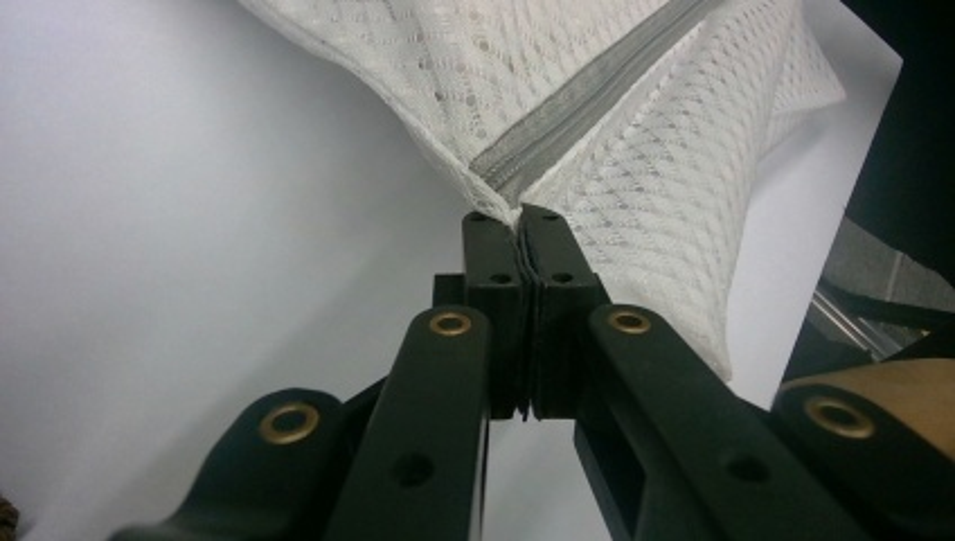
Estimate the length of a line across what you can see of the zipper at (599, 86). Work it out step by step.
Real span ≈ 1.8 cm
Edge pixels: (581, 67), (616, 103)
Span in the image = √((616 − 581)² + (103 − 67)²) = 50 px
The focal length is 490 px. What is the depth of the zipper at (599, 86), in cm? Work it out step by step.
Distance = focal length × real span ÷ span in the image = 490 × 1.8 ÷ 50 = 17.6 cm
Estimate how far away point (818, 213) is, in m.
0.249
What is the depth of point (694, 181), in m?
0.165
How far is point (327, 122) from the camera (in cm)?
17.9
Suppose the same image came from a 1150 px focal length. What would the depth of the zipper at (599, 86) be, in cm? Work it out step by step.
Distance = focal length × real span ÷ span in the image = 1150 × 1.8 ÷ 50 = 41.4 cm
